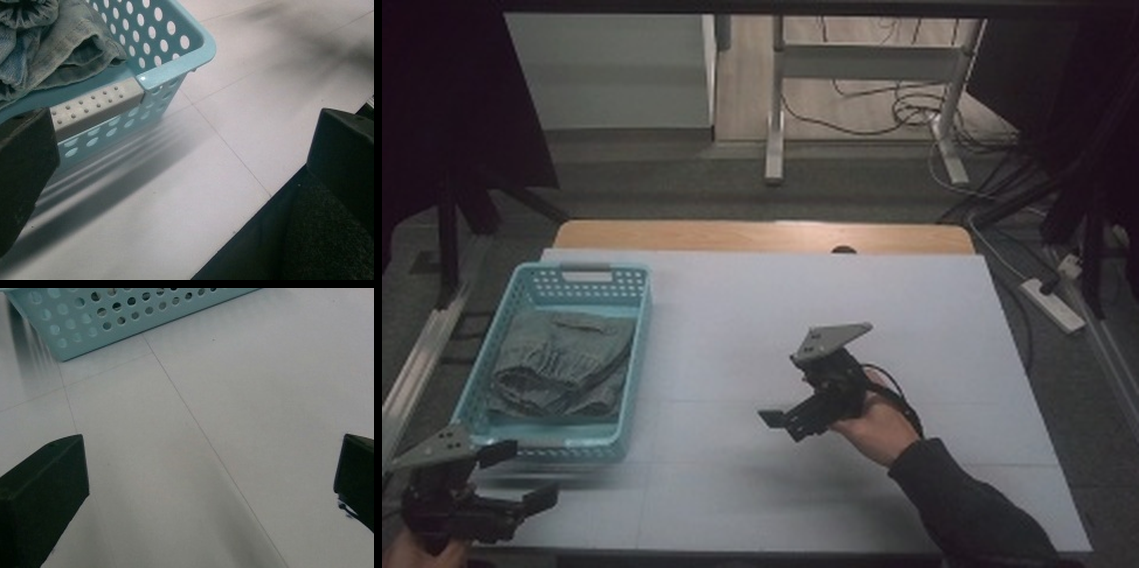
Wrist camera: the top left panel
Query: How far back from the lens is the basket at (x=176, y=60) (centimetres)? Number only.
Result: 13.8
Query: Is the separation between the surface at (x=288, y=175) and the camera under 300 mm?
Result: yes
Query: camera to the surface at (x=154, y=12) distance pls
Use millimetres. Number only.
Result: 178
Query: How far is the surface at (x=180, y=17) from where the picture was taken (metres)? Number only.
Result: 0.164
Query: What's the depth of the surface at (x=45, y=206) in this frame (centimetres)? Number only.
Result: 15.0
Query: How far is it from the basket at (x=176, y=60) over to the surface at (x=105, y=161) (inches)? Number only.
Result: 3.5
